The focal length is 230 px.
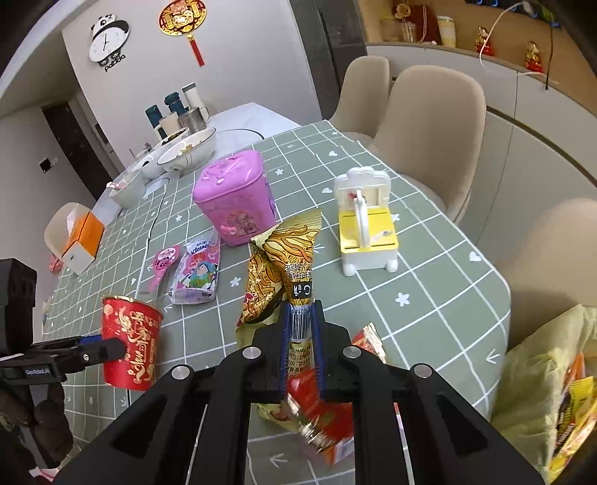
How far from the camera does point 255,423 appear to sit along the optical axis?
15.2cm

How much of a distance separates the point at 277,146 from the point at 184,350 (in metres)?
0.420

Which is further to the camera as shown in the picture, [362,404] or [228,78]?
[228,78]

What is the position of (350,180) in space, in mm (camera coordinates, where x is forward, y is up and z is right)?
(208, 66, 49)

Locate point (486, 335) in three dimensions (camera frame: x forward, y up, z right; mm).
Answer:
(144, -76, 166)

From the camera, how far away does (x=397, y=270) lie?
0.214 metres

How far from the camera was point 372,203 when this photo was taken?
0.227 metres

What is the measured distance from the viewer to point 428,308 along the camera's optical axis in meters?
0.180

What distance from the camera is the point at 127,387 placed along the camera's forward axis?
0.131m

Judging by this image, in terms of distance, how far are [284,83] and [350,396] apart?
2.105m

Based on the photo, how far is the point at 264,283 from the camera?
5.01 inches

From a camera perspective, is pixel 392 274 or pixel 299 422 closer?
pixel 299 422

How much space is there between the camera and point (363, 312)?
0.644 ft

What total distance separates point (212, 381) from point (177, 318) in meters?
0.209

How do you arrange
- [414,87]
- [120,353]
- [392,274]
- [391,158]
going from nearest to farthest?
[120,353] → [392,274] → [414,87] → [391,158]

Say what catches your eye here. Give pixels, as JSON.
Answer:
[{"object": "yellowish bag", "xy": [552, 377]}, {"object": "orange tissue box", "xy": [80, 238]}]

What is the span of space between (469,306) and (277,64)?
2053 mm

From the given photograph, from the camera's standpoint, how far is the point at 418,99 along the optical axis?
0.579 m
